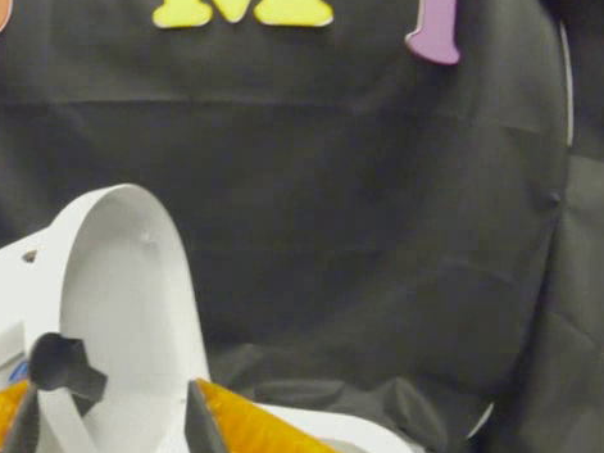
Q1. Is the point at x=266, y=1 or is the point at x=280, y=166 the farther one from the camera? Use a full sentence.
A1. Given the point at x=266, y=1 and the point at x=280, y=166, the farther one from the lens is the point at x=280, y=166.

Q2. depth from camera for the point at x=241, y=385
Use a full sentence.
A2. From where the picture was taken, the point at x=241, y=385 is about 1157 millimetres away.

Q3. Given the point at x=253, y=295 and the point at x=244, y=131, return the one farther from the camera. Use a full sentence.
A3. Of the point at x=253, y=295 and the point at x=244, y=131, the one sitting further away is the point at x=253, y=295.

Q4. How far is the point at x=244, y=131 to the point at x=50, y=23? Use a full sentence.
A4. The distance separating the point at x=244, y=131 and the point at x=50, y=23 is roughly 565 millimetres.

Q5. Distance from the point at x=241, y=385 to the point at x=349, y=317? Use a full sentence.
A5. The direct distance between the point at x=349, y=317 and the point at x=241, y=385 works out to 394 millimetres.

Q6. Going by depth from the camera, is the point at x=50, y=23 the nearer one relative to the point at x=349, y=317? (yes/no)
A6. yes

Q7. How far would I have to move to get from the point at x=253, y=295 to the point at x=280, y=166 in a straight line? Use a full sentence.
A7. A string stretched from the point at x=253, y=295 to the point at x=280, y=166 would measure 396 millimetres.

